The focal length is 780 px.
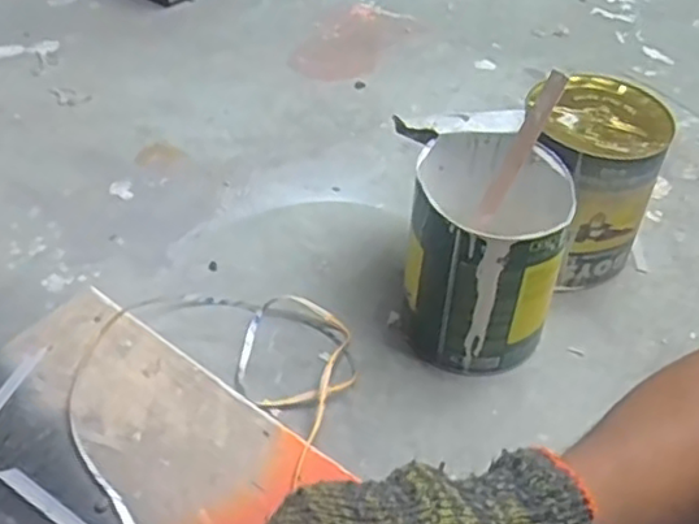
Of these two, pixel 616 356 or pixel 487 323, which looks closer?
pixel 487 323

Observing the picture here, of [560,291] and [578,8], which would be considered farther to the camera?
[578,8]

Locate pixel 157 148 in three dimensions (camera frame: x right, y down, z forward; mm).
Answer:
(-271, -161, 1123)

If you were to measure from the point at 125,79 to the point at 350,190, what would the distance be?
1.408 ft

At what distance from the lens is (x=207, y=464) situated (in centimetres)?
73.0

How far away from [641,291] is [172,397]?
563 mm

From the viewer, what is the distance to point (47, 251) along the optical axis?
3.170 feet

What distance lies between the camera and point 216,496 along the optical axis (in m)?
0.708

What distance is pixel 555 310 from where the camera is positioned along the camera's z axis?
2.965 ft

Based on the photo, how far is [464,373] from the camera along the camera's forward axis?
843 mm

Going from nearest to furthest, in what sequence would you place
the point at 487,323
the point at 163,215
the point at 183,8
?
the point at 487,323 → the point at 163,215 → the point at 183,8

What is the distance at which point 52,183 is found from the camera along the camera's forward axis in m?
1.044

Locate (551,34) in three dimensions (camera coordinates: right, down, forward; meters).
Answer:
(0.383, -0.432, 1.430)

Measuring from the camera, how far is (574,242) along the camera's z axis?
0.882 metres

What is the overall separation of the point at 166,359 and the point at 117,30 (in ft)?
2.434

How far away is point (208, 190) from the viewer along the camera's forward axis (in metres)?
1.055

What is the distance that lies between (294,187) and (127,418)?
0.412m

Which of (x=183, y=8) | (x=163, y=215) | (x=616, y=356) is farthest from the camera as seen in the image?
(x=183, y=8)

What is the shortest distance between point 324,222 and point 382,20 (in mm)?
581

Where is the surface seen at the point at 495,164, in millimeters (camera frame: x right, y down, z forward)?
(159, -106, 834)

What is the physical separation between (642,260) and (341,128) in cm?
47.9

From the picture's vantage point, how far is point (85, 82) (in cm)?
122.6

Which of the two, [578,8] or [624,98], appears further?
[578,8]
